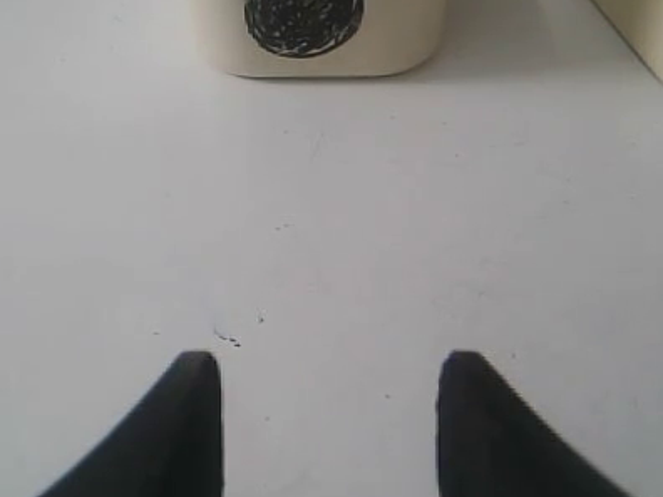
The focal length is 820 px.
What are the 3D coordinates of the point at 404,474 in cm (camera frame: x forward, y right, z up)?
(28.8, 2.5, -7.6)

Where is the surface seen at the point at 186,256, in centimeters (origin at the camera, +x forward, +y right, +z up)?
(37.5, -6.6, -0.4)

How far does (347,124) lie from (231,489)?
235mm

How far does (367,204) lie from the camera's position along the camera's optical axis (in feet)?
1.321

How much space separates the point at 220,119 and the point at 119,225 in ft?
0.338

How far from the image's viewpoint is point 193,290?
35.7 centimetres

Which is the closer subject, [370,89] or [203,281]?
[203,281]

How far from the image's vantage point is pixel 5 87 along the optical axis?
495mm

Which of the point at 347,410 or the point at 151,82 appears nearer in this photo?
the point at 347,410

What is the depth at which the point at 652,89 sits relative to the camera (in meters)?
0.482

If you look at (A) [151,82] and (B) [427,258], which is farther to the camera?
(A) [151,82]

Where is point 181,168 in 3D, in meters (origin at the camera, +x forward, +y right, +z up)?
(0.428, -0.079, 0.042)

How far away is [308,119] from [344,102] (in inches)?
1.07

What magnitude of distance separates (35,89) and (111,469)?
1.483ft

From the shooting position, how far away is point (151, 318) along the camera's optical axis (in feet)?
1.130

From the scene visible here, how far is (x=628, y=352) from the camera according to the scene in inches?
12.99

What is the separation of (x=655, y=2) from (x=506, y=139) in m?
0.125

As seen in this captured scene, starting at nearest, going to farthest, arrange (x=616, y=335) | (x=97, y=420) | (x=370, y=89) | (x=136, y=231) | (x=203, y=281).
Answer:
1. (x=97, y=420)
2. (x=616, y=335)
3. (x=203, y=281)
4. (x=136, y=231)
5. (x=370, y=89)

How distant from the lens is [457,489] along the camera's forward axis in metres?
0.108

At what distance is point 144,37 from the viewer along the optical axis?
545 mm

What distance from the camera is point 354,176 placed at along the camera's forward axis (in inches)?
16.58

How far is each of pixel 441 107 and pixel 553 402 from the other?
21.2 centimetres

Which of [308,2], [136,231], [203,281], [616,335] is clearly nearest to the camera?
[616,335]
